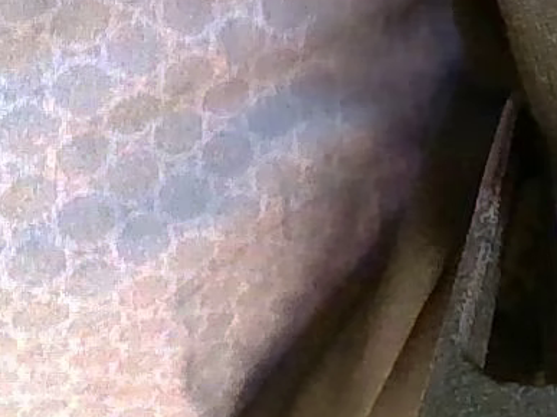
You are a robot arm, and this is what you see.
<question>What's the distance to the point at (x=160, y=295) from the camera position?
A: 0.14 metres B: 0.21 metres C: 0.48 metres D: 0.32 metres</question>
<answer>A: 0.14 metres</answer>
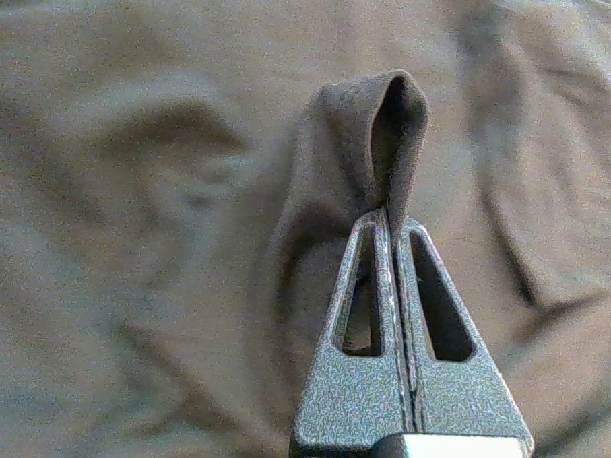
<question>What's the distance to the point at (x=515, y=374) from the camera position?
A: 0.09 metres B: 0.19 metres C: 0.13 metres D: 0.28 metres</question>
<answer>B: 0.19 metres</answer>
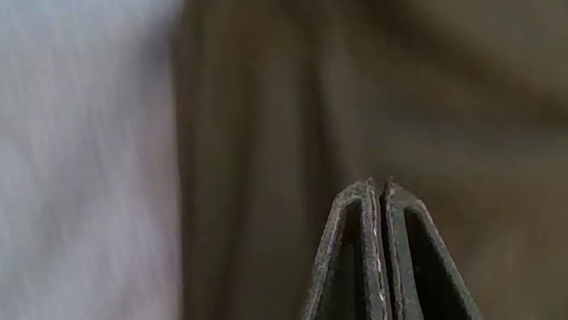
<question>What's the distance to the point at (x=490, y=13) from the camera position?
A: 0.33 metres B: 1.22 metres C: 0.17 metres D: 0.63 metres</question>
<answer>C: 0.17 metres</answer>
